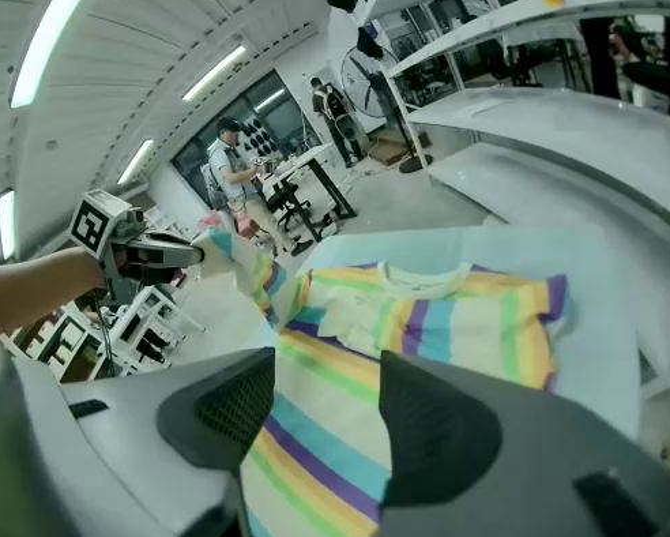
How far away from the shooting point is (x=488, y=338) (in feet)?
0.711

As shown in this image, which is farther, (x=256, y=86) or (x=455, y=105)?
(x=256, y=86)

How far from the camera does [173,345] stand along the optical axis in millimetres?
2236

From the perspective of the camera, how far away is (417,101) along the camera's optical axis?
3623 millimetres

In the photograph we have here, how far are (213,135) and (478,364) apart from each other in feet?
18.867

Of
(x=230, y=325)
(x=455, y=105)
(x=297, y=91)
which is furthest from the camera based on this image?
(x=297, y=91)

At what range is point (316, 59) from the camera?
2961 millimetres

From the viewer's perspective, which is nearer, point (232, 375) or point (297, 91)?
point (232, 375)

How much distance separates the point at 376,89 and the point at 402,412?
2.458 metres

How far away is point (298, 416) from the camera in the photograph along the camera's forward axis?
269 mm

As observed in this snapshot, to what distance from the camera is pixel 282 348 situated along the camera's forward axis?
0.371 m

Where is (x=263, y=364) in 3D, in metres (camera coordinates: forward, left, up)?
(0.089, 0.033, -0.045)

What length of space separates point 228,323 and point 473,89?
9.904ft

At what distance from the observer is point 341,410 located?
0.250m

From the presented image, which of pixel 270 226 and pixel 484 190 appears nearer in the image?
pixel 484 190

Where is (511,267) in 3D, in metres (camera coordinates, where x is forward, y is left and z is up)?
(0.254, -0.259, -0.004)

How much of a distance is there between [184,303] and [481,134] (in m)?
4.817

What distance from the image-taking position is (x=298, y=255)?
214.6 cm

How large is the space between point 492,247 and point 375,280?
0.211m

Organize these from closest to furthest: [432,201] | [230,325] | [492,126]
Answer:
[492,126] < [432,201] < [230,325]

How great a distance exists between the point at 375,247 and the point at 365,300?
0.143 metres

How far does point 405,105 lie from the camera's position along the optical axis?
1296mm

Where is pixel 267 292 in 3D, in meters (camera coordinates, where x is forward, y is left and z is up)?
(0.371, 0.125, -0.045)
